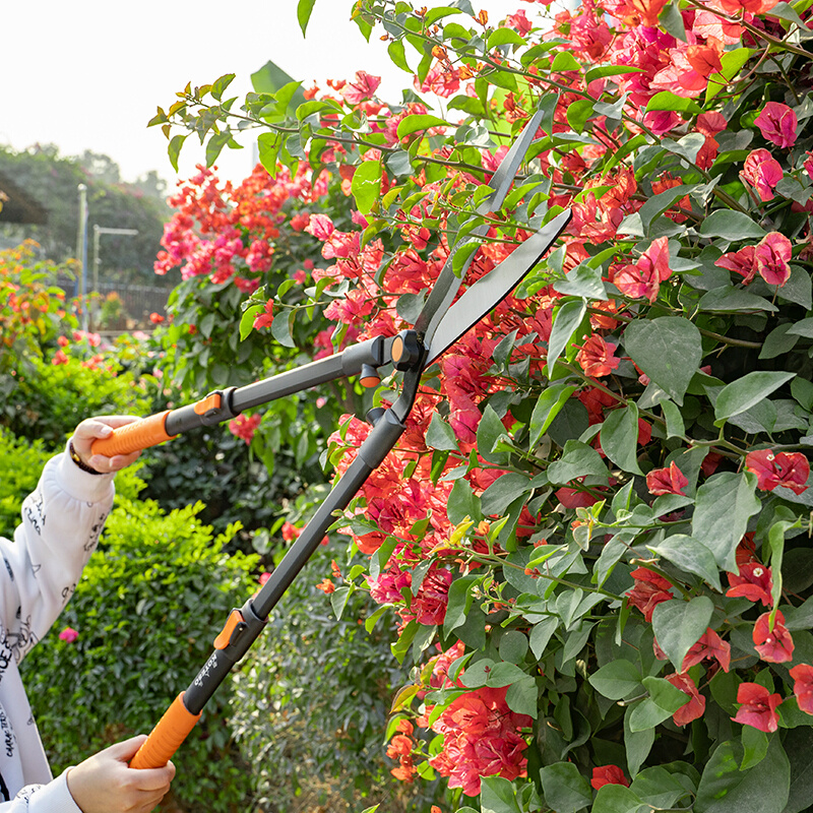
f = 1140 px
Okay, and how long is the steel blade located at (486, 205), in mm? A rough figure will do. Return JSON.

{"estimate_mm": 249}

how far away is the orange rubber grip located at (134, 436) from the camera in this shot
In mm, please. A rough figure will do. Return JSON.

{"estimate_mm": 1514}

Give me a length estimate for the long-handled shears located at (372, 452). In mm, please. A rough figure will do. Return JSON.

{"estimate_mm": 780}

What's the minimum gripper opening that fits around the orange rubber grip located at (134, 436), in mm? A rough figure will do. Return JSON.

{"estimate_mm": 37}

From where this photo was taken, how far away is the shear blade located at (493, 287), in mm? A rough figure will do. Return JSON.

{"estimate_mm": 1028}

